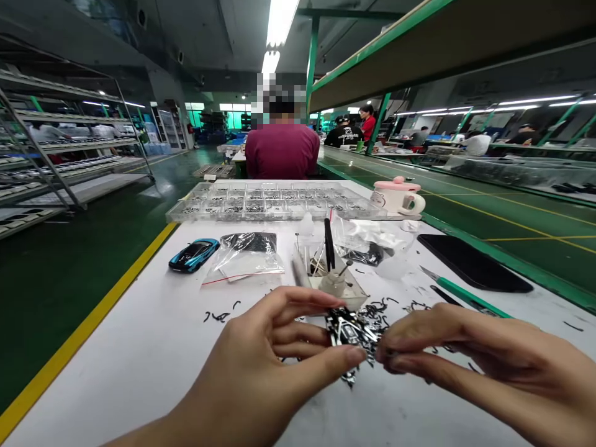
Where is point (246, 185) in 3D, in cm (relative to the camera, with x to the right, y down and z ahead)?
(-17.8, -17.2, 66.1)

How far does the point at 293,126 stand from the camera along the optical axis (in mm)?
1084

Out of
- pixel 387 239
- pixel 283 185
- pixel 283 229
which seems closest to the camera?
pixel 387 239

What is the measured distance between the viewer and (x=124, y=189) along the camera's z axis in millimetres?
2552

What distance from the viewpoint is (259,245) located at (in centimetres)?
35.0

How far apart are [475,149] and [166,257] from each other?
6.947 metres

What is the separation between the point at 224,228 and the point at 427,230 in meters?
0.471

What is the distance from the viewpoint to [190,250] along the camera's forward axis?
0.301m

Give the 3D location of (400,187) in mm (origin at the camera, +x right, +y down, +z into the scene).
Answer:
(252, -119, 537)

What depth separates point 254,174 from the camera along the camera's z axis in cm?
118.5

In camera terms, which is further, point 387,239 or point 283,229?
point 283,229

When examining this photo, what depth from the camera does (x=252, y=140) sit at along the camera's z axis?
1.044 meters

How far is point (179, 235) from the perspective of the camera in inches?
14.80

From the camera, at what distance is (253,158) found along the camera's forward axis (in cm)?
110.4

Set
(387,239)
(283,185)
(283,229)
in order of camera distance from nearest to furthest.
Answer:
(387,239) < (283,229) < (283,185)

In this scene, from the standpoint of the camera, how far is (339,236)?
36.2 centimetres

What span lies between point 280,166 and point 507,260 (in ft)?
3.118

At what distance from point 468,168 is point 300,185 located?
3.665ft

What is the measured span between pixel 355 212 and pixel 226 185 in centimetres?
44.1

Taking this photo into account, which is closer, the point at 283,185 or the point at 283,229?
the point at 283,229

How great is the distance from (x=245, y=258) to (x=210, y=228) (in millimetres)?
152

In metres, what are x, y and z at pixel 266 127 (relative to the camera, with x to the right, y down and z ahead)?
(-0.175, -0.688, 1.053)
